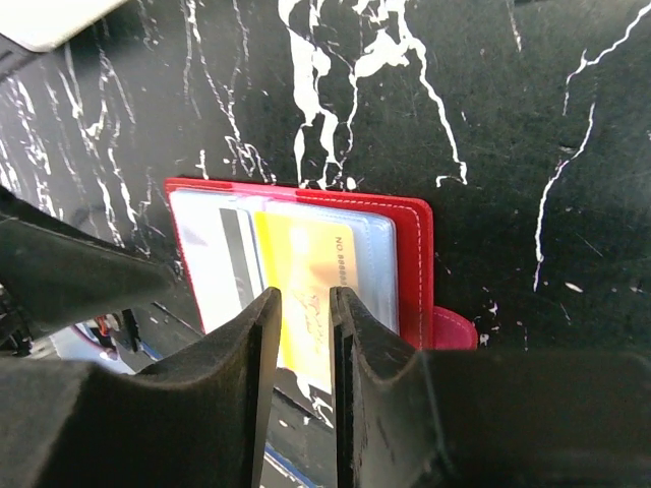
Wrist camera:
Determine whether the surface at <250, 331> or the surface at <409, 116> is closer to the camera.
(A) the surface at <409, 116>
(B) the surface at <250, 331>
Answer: (B) the surface at <250, 331>
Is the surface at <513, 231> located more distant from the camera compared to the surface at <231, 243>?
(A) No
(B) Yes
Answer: (A) No
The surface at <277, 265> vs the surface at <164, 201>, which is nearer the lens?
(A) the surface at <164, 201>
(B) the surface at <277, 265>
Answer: (B) the surface at <277, 265>
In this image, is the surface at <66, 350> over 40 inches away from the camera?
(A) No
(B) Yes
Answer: (A) No
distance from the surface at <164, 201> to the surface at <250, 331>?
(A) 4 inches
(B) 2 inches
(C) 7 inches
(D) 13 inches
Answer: (C) 7 inches
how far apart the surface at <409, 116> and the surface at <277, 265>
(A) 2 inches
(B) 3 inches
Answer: (B) 3 inches
